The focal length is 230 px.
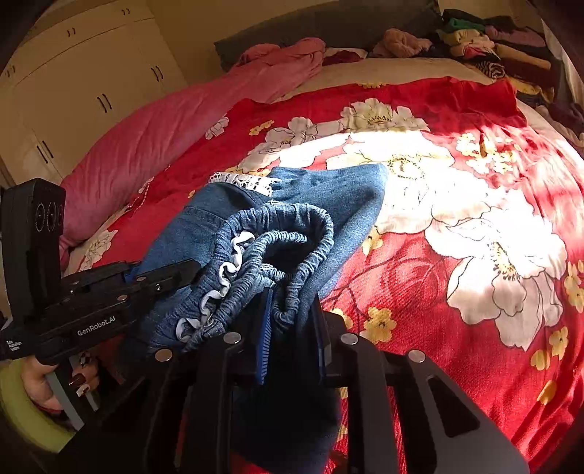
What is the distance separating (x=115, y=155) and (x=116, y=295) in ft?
1.784

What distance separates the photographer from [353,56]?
3.703 ft

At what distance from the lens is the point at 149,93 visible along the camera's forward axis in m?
1.729

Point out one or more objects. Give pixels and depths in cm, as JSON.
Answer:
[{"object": "gathered elastic waistband", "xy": [292, 226], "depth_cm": 13.7}, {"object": "pants", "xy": [328, 193], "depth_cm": 16.8}]

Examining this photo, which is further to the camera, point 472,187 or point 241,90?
point 241,90

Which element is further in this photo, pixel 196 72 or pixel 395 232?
pixel 196 72

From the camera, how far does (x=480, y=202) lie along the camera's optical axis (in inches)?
5.43

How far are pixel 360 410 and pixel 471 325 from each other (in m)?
0.106

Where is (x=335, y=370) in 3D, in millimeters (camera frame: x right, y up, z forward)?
(15, -43, 64)

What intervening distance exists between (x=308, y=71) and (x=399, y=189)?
1.098 m

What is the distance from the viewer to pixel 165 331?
0.325 feet

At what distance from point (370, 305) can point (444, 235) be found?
2.99 inches

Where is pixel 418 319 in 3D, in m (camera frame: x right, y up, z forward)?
(0.078, -0.048, 0.113)

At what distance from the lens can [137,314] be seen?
0.351 ft

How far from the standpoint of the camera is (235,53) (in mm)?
1559

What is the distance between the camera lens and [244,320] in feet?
0.290

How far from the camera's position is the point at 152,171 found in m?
0.505

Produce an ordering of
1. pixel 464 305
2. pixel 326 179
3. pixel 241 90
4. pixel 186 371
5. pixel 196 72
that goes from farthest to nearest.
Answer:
1. pixel 196 72
2. pixel 241 90
3. pixel 326 179
4. pixel 464 305
5. pixel 186 371
